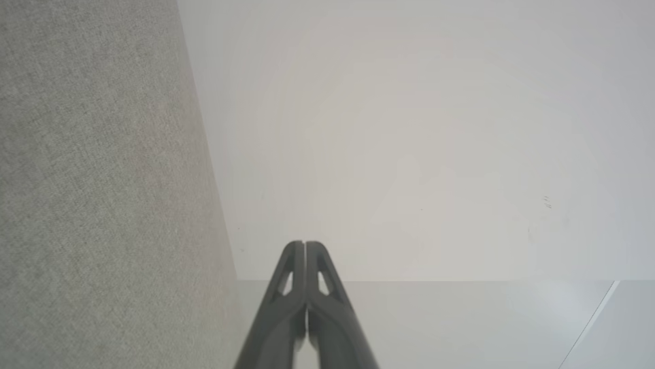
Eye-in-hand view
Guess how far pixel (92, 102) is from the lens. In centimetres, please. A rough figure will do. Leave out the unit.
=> 19
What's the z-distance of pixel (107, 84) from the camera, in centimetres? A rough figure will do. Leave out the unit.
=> 21
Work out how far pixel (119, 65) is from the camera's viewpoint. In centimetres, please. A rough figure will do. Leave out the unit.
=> 23
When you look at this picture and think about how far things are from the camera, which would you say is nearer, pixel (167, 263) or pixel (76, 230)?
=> pixel (76, 230)
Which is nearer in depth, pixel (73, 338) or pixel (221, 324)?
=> pixel (73, 338)
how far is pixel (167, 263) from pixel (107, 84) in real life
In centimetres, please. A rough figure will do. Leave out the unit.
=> 15
